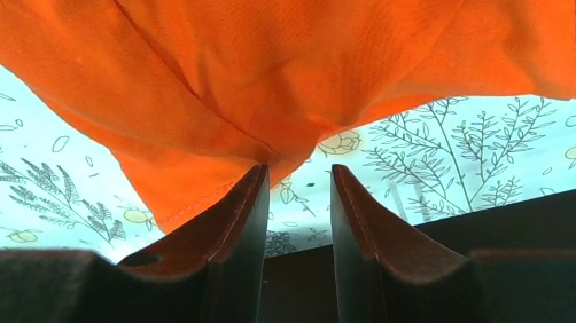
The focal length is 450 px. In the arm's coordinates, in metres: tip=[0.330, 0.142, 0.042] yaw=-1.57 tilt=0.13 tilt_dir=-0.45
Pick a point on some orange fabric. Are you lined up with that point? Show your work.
Orange fabric: at (217, 2)
Going straight down, the gripper lands at: (298, 163)
Error right in the picture ≈ -0.020 m
Error up in the picture ≈ 0.058 m
Picture right, in the arm's axes = (cos(yaw), sin(yaw)) = (cos(-1.57), sin(-1.57)) = (0.001, -1.000)
Picture up, in the arm's axes = (-sin(yaw), cos(yaw)) = (1.000, 0.001)
Move = error right × picture right + error up × picture up = -0.020 × (0.001, -1.000) + 0.058 × (1.000, 0.001) = (0.058, 0.020) m
Goal = tip + move = (0.330, 0.142) + (0.058, 0.020) = (0.388, 0.162) m
Length of the move = √(0.058² + 0.020²) = 0.061 m
Lined up (within 0.02 m)? 0.061 ≥ 0.02, so no
